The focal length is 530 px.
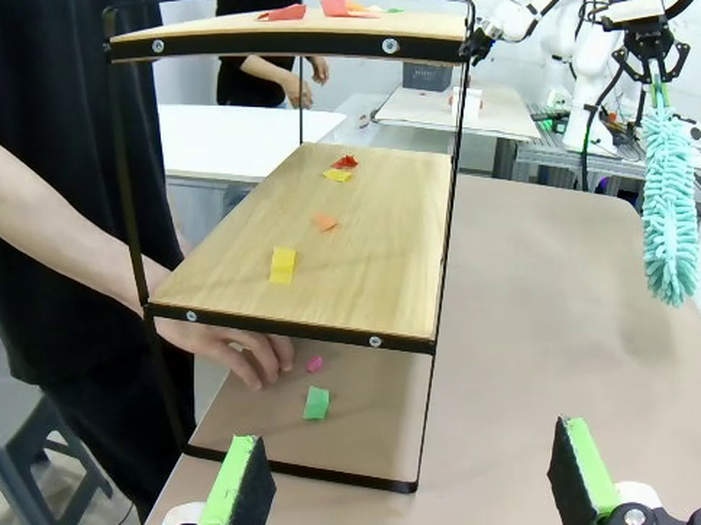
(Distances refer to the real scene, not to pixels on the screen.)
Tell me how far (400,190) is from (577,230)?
1.517 feet

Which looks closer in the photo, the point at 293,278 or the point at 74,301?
the point at 293,278

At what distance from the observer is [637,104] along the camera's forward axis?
2.331 meters

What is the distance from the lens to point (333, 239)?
17.20 inches

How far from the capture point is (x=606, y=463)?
418 mm

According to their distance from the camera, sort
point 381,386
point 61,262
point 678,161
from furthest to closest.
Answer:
point 678,161, point 381,386, point 61,262

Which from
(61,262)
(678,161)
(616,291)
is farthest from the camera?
(616,291)

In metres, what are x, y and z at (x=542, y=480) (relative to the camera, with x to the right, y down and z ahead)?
(0.165, 0.188, 0.405)

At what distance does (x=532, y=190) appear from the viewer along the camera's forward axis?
1.021 meters

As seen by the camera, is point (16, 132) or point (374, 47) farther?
point (16, 132)

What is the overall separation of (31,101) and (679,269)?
70.5 cm

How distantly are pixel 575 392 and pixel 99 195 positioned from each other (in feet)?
1.819

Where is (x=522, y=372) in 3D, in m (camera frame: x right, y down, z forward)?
(0.184, 0.117, 0.534)

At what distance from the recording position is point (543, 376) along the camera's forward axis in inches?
20.70

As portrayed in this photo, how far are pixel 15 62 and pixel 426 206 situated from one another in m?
0.436

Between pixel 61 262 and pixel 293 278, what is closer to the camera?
pixel 293 278

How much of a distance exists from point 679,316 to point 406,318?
52.0cm

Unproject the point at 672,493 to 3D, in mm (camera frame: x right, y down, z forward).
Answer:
(291, 209, 379)

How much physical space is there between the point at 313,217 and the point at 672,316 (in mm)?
520

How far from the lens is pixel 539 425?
1.526 ft

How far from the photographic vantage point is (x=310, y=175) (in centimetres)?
56.9

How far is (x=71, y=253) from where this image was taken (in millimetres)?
438

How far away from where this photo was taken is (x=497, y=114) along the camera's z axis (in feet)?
6.231
